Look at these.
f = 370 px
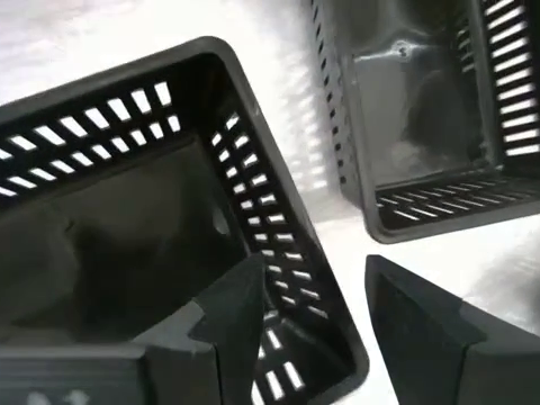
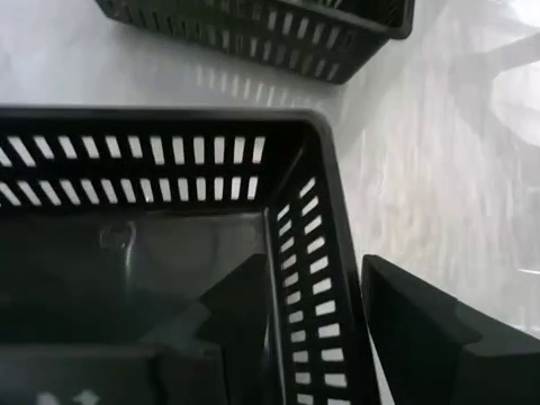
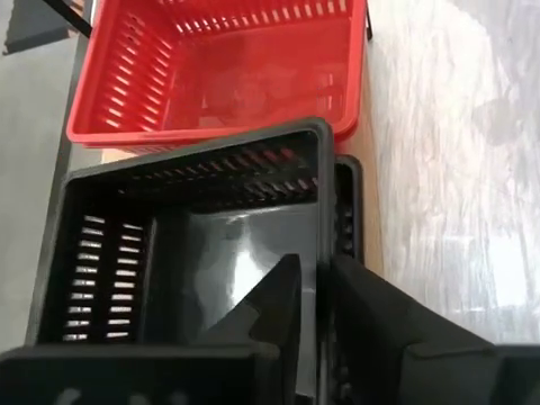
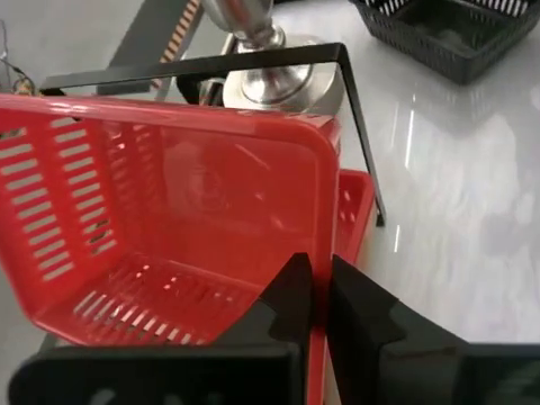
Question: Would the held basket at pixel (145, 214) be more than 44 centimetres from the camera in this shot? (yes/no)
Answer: no

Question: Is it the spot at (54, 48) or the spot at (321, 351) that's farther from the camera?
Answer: the spot at (54, 48)

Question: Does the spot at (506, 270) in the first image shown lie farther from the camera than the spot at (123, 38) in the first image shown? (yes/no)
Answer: yes

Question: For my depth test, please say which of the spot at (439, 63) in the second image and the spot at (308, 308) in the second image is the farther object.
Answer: the spot at (439, 63) in the second image

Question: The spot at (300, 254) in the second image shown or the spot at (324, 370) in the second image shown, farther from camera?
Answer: the spot at (300, 254) in the second image shown

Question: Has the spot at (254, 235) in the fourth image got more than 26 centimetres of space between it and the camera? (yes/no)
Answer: no

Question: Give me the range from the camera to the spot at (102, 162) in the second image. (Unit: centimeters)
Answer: 12.1 centimetres

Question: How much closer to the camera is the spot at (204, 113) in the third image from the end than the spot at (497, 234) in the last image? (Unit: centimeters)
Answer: 15.2 centimetres

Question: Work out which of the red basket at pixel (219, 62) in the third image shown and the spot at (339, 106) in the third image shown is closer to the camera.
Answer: the spot at (339, 106) in the third image shown

